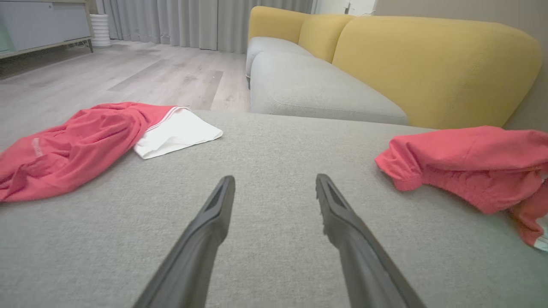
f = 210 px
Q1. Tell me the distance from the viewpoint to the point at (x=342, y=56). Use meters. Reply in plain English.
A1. The z-distance from the camera to the point at (x=342, y=56) is 1.454 m.

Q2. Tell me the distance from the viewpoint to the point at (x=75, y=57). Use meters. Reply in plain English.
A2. The z-distance from the camera to the point at (x=75, y=57) is 2.074 m.

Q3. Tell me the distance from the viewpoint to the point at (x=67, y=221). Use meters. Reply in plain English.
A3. The z-distance from the camera to the point at (x=67, y=221) is 0.198 m.

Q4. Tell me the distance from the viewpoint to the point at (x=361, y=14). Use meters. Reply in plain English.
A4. The z-distance from the camera to the point at (x=361, y=14) is 1.820 m.

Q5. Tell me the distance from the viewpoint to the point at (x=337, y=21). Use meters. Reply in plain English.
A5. The z-distance from the camera to the point at (x=337, y=21) is 1.608 m.

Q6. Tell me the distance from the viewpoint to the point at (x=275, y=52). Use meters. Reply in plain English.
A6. The z-distance from the camera to the point at (x=275, y=52) is 1.432 m.

